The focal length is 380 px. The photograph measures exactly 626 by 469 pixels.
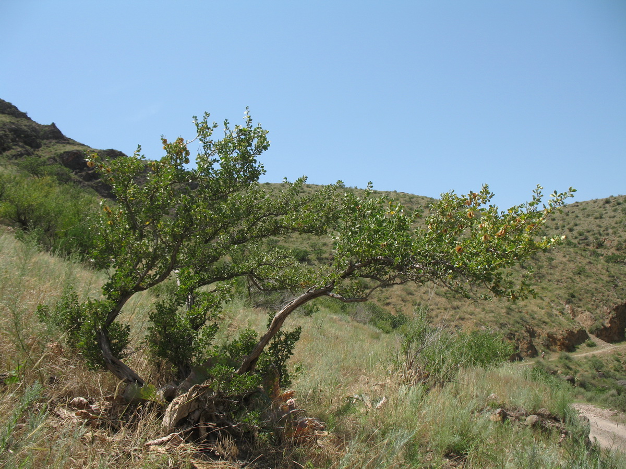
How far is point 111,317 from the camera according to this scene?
12.8 ft

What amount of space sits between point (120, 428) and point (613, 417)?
16.4m

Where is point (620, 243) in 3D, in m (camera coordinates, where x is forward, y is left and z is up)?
(39.38, -31.95, -0.95)

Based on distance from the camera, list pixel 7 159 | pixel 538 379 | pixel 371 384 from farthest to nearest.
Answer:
pixel 7 159 → pixel 538 379 → pixel 371 384

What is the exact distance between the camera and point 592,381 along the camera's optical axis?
2539 centimetres

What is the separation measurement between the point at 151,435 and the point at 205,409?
1.62ft

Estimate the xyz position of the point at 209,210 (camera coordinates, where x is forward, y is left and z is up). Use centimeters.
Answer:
(394, 108, 25)

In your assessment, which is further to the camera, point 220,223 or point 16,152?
point 16,152

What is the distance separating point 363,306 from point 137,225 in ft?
65.9

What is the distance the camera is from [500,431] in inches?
198

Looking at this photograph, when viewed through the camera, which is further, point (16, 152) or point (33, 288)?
point (16, 152)

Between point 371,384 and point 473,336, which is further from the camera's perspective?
point 473,336

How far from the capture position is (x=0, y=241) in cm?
683

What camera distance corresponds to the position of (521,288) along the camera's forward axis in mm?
3324

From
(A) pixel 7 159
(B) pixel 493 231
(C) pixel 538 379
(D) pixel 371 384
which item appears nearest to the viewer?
(B) pixel 493 231

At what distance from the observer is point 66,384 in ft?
12.1

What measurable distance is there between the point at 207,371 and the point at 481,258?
276 cm

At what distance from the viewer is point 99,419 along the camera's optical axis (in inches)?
135

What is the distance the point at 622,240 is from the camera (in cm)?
3962

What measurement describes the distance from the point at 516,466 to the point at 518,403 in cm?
351

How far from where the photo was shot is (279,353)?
14.3 feet

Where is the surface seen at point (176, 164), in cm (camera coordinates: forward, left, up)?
(439, 158, 81)

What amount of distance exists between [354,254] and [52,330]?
3.13 m
